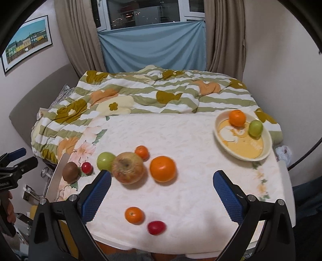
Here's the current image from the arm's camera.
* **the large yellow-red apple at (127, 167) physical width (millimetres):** 72
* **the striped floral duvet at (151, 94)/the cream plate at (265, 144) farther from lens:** striped floral duvet
